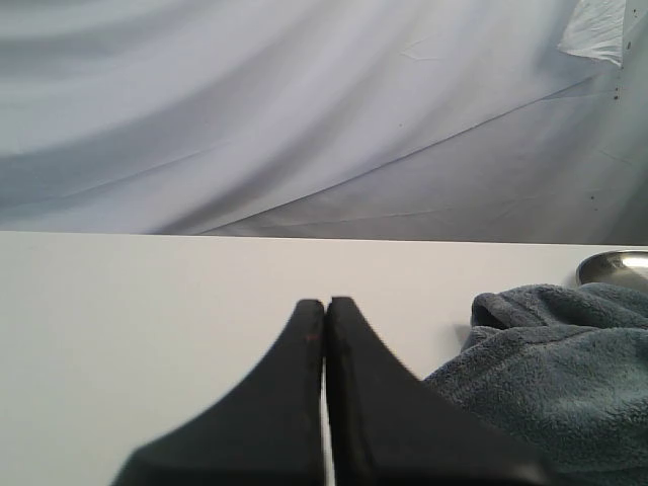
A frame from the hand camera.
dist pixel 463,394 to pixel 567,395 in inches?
1.7
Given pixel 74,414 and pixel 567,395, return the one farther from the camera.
pixel 74,414
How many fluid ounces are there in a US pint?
16 fluid ounces
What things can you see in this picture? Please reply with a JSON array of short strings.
["white tabletop", "dark grey-blue cloth", "round metallic object", "white sheet backdrop", "black gripper fingers"]
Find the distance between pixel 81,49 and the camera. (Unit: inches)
24.6
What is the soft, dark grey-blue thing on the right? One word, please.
Cloth
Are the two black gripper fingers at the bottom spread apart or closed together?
Closed together, or nearly so
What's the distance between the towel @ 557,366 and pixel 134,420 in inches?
8.5
